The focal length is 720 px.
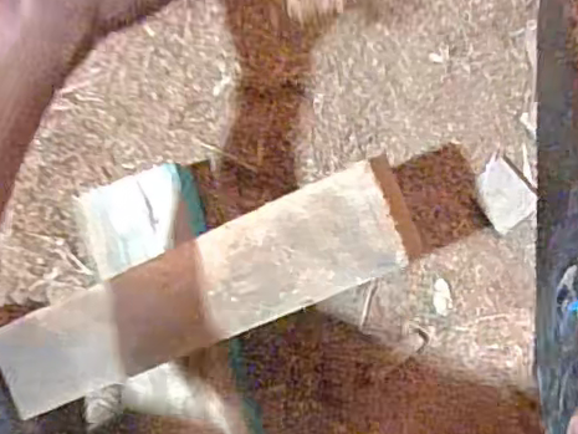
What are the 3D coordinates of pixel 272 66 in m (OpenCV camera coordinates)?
(-0.012, -0.119, 0.576)

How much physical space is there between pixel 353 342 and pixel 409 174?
0.138 metres

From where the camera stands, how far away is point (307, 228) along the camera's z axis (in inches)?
16.62

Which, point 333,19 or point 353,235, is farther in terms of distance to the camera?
point 333,19

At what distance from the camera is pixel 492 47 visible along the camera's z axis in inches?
22.06

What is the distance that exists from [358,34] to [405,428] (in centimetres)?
31.5

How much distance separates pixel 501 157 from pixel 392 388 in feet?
0.659

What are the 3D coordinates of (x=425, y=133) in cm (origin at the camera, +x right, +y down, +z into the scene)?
(10.6, -6.5, 55.7)

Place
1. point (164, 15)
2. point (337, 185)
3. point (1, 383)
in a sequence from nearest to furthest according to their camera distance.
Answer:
point (337, 185), point (1, 383), point (164, 15)

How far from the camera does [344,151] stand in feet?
1.869

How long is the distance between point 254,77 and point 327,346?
0.220 metres

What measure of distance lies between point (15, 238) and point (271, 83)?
23.7cm

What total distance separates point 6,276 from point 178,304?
7.54 inches

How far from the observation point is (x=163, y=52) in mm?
585

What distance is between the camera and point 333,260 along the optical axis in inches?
16.49

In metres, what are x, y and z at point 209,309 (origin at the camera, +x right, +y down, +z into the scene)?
(-0.050, 0.058, 0.458)

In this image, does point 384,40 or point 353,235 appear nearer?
point 353,235

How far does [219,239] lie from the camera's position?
1.464 ft

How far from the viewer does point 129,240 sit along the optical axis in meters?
0.543

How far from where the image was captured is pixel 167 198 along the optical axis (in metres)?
0.539

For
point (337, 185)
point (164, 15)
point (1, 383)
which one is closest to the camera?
point (337, 185)

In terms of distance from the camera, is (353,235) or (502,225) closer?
(353,235)

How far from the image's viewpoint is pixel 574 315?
1.139 feet
